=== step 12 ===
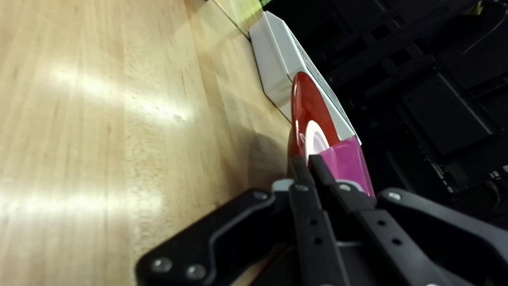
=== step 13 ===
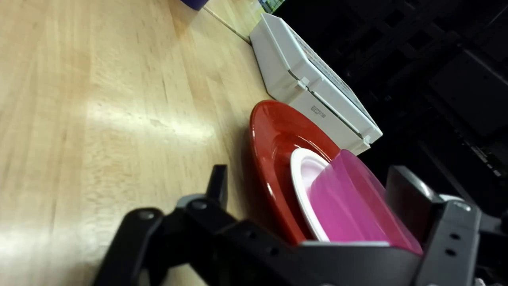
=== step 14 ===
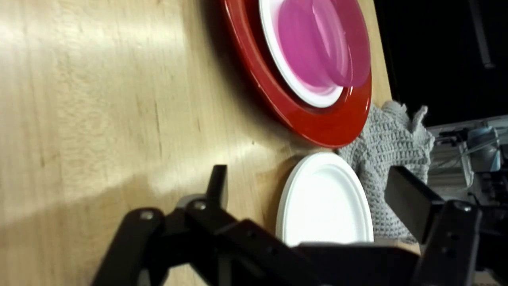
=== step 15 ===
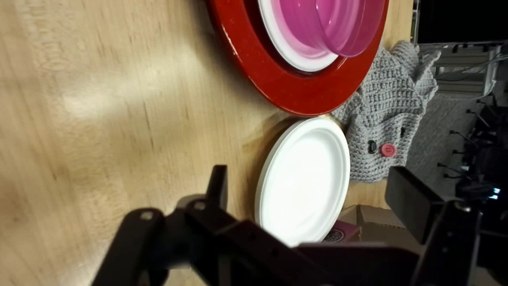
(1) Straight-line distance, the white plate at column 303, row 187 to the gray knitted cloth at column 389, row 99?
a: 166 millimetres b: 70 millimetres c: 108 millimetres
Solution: a
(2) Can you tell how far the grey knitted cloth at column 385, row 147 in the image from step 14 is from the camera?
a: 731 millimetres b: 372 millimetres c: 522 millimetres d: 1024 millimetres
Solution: b
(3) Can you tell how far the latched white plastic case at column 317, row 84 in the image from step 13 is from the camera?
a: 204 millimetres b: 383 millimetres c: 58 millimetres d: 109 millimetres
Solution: b
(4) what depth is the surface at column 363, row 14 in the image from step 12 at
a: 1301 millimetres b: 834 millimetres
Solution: a
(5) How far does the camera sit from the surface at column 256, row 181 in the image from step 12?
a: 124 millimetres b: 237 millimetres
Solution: b
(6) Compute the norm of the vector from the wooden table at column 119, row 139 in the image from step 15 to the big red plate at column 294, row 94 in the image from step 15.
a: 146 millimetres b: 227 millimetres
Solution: a
